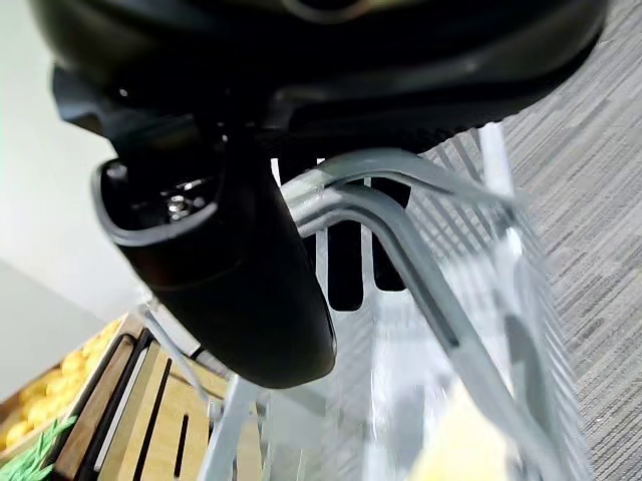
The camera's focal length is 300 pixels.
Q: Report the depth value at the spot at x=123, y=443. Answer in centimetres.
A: 66.5
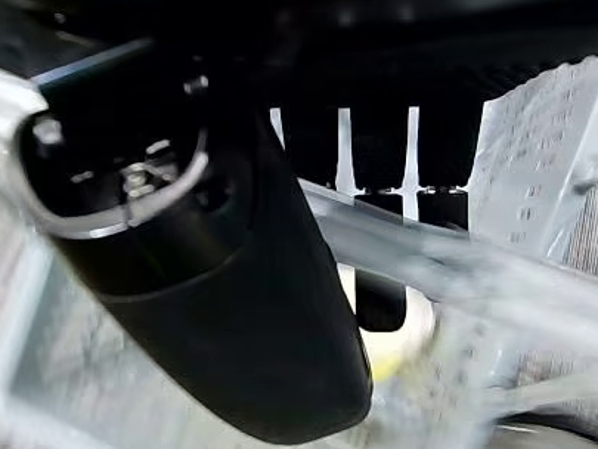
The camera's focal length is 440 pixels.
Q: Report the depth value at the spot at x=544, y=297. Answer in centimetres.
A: 12.1
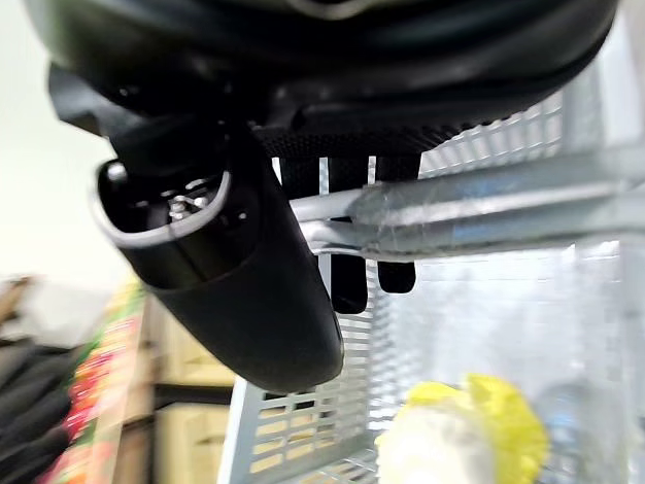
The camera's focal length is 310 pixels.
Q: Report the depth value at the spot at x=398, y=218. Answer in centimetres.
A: 8.3
